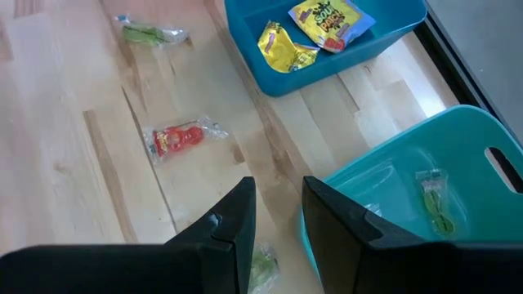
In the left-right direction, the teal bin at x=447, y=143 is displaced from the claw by 18.0 centimeters right.
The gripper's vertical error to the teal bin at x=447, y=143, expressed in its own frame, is 3.6 centimeters down.
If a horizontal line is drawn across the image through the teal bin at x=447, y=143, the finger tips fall below it.
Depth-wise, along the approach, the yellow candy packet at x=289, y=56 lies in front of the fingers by 20.7 centimeters.
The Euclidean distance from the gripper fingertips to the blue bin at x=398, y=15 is 28.5 centimeters.
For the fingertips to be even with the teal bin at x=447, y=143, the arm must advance 15.7 centimeters.
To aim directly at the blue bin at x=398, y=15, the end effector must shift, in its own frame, up.
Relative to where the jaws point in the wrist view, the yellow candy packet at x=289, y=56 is 4.5 centimeters up.
